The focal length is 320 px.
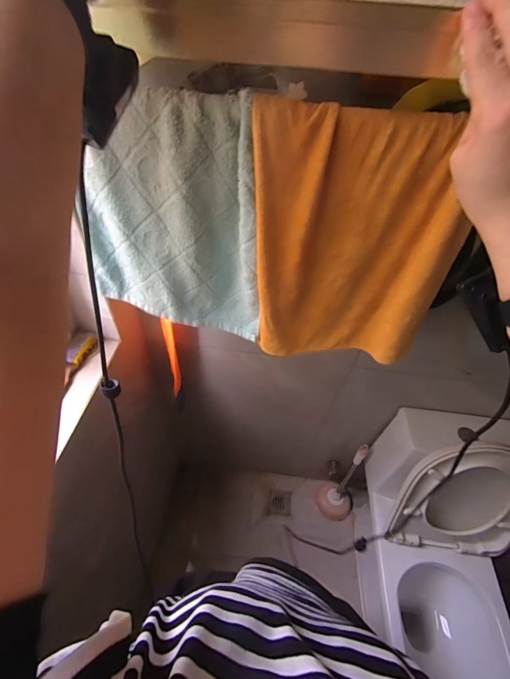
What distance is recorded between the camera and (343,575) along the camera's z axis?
1304mm

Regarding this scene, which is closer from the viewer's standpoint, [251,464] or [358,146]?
[358,146]

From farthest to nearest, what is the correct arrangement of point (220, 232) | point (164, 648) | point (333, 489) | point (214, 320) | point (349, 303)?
point (333, 489) > point (214, 320) > point (349, 303) > point (220, 232) > point (164, 648)

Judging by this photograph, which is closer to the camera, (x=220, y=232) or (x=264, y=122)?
(x=264, y=122)

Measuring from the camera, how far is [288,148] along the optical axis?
1.178 feet

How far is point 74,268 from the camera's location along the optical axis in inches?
23.63

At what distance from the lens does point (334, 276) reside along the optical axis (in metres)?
0.485

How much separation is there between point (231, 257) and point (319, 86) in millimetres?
257

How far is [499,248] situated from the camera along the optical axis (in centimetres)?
23.9

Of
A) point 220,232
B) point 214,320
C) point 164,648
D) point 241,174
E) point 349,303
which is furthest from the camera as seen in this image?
point 214,320

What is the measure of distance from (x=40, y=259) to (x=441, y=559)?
4.540ft

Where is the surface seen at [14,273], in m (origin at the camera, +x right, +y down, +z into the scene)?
(-0.113, -0.031, 0.150)

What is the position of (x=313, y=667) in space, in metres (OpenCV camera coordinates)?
(0.040, 0.225, 0.219)

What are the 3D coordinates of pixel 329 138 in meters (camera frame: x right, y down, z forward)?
(0.082, -0.220, 0.350)

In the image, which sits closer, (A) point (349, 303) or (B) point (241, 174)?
(B) point (241, 174)

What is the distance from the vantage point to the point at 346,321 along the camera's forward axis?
0.558 meters

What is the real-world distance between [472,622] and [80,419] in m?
1.291

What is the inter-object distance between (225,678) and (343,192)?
1.504 feet

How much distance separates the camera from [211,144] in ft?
1.221

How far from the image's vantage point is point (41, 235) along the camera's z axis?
165 mm

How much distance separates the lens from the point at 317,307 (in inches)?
20.81

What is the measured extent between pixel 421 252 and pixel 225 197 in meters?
0.274

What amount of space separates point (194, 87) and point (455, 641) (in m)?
1.580
